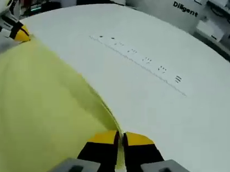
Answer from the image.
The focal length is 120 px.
Which of the two, the long white power strip at column 140, row 57 or the garment at column 30, row 111, is further from the camera?
a: the long white power strip
b: the garment

a

Do you think the point at column 54, row 150 or the point at column 66, row 52 is closer to the camera?
a: the point at column 54, row 150
b: the point at column 66, row 52

a

Given 2.4 inches, is the point at column 89, row 116 nearer the camera than that?
a: Yes
b: No

b

Do you think the point at column 44, row 145 or the point at column 68, row 92 is closer to the camera?
a: the point at column 68, row 92
b: the point at column 44, row 145

b

